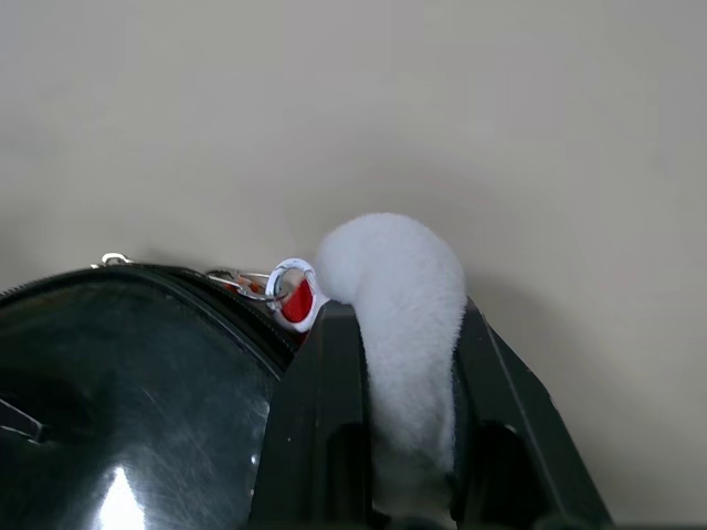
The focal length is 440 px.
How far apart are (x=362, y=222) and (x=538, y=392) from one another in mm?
44

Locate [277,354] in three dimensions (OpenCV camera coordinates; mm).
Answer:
(-16, 20, 98)

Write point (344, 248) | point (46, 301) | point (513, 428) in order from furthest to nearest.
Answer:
1. point (46, 301)
2. point (344, 248)
3. point (513, 428)

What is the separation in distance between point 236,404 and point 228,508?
0.87 inches

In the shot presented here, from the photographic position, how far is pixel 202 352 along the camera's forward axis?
0.326 ft

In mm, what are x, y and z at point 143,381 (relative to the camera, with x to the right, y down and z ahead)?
(-50, 28, 105)

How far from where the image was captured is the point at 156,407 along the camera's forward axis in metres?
0.106

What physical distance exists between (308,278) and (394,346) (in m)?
0.050

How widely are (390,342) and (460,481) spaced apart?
0.022m

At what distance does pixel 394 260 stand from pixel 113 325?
0.266 ft

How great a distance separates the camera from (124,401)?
108 millimetres

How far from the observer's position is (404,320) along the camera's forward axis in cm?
6.7

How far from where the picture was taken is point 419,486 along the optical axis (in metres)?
0.065

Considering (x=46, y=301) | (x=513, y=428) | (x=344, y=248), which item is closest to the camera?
(x=513, y=428)

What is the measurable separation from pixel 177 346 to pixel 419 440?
6.3 centimetres

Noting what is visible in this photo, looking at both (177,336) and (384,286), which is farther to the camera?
(177,336)

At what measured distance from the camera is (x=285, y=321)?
11.0cm

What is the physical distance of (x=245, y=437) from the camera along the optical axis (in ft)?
0.322

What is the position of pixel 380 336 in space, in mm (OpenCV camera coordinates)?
(5, 11, 68)

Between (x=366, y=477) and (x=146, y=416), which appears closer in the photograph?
(x=366, y=477)

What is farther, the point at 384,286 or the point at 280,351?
the point at 280,351

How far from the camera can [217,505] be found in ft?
0.314

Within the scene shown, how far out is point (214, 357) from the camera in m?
0.098
